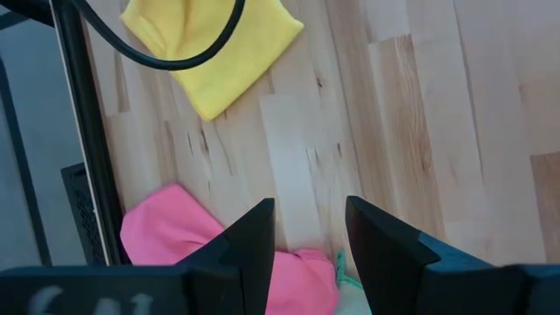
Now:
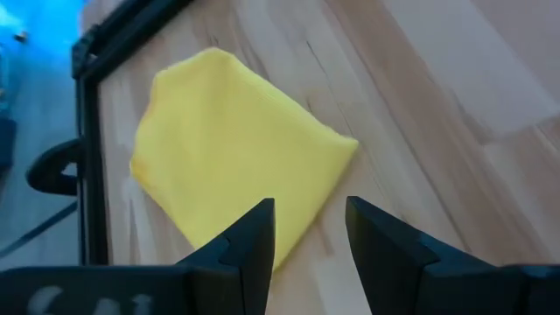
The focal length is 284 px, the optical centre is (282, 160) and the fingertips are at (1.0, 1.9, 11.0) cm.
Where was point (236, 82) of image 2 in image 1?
out of view
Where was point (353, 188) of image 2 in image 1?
[293, 55]
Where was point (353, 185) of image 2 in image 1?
[294, 53]
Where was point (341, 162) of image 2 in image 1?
[290, 37]
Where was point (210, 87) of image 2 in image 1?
out of view
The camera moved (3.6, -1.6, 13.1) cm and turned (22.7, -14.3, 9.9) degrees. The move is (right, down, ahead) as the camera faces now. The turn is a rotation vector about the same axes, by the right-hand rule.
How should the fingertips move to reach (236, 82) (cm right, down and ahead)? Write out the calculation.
Match in image 1: out of view, so can't triangulate
Depth by eye ≈ 24.5 cm
Right of the camera = (x - centre x) × depth / focal length = (236 - 282) × 24.5 / 284 = -4.0 cm
Down from the camera = (y - centre y) × depth / focal length = (82 - 160) × 24.5 / 284 = -6.7 cm
From the fingertips = (right, down, depth) - fingertips = (-4.0, -6.7, 24.5) - (1.0, 1.9, 11.0) = (-5.0, -8.6, 13.5) cm
Is that point where the fingertips would close? no
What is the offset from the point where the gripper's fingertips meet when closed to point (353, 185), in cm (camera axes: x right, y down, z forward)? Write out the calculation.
Match in image 1: (294, 53)
Lens distortion: small
Corrected for the turn = (294, 53) rotated by (-22.7, 14.3, -9.9) degrees = (356, 162)
Shift in y = 162 - 185 = -23 px
Pixels from centre = 162 - 160 = 2 px
Depth = (focal length × move down - pixels from centre × move ahead) / shift = (284 × (-1.6) - 2 × 13.1) / (-23) = (-454.4 - 26.2) / (-23) = -480.6 / (-23) = 20.9 cm
Right of the camera = (x - centre x) × depth / focal length = (353 - 282) × 20.9 / 284 = 5.2 cm
Down from the camera = (y - centre y) × depth / focal length = (185 - 160) × 20.9 / 284 = 1.8 cm
From the fingertips = (right, down, depth) - fingertips = (5.2, 1.8, 20.9) - (1.0, 1.9, 11.0) = (4.2, -0.1, 9.9) cm
Is that point where the fingertips would close? no
